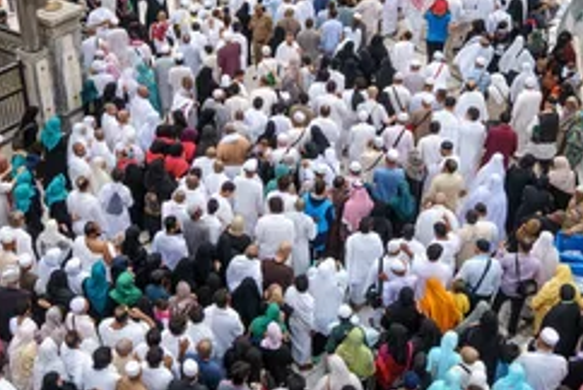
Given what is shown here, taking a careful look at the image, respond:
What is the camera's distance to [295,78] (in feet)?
32.9

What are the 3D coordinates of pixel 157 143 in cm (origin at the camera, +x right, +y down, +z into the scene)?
(-142, -55, 839)

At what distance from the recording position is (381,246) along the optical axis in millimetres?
7285

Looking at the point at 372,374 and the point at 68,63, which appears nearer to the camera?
the point at 372,374

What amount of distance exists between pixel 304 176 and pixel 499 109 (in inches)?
118

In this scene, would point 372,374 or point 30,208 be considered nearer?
point 372,374

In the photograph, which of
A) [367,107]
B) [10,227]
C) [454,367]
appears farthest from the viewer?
[367,107]

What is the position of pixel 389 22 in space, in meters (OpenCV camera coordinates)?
(1.52, -2.73, 12.63)

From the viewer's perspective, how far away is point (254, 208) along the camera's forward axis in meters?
7.78

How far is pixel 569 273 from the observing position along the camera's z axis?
696cm

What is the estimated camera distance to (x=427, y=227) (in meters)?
7.39

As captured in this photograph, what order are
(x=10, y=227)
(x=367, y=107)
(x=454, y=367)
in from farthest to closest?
(x=367, y=107) > (x=10, y=227) > (x=454, y=367)

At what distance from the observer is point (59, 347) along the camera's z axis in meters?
6.13

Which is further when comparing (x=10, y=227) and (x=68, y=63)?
(x=68, y=63)

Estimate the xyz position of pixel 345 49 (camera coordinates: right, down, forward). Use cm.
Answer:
(69, -189, 1034)

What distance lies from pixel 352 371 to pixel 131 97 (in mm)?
4697

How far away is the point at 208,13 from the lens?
11003 millimetres

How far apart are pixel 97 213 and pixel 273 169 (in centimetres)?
179

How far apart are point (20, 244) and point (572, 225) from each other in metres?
5.10

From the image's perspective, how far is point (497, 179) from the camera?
789 centimetres

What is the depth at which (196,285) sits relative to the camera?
23.0 feet

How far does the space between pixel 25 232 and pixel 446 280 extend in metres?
3.78

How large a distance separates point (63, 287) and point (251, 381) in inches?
73.7
